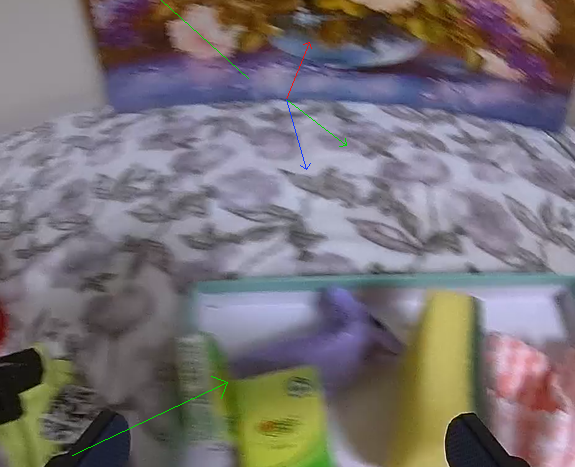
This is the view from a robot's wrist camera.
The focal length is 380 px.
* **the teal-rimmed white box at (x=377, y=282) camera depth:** 25 cm
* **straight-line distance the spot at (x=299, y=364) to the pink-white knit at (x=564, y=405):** 16 cm
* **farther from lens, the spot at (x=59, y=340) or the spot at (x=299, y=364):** the spot at (x=59, y=340)
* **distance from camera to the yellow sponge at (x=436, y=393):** 15 cm
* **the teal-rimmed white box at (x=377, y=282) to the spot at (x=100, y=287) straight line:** 23 cm
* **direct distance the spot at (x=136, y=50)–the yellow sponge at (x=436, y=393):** 48 cm
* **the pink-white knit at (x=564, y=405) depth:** 16 cm
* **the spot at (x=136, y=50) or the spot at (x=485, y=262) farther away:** the spot at (x=136, y=50)
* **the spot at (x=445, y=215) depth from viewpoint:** 32 cm
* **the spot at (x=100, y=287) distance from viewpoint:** 30 cm
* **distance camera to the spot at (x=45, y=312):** 29 cm
